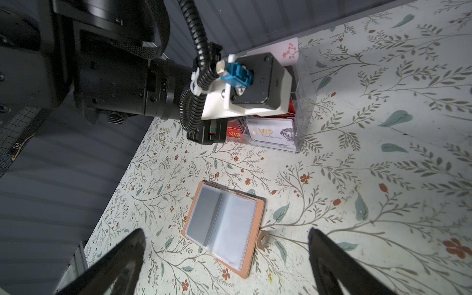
Is the peach card holder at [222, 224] less than 0.087 m away from the gripper tips or not? Answer yes or no.
No.
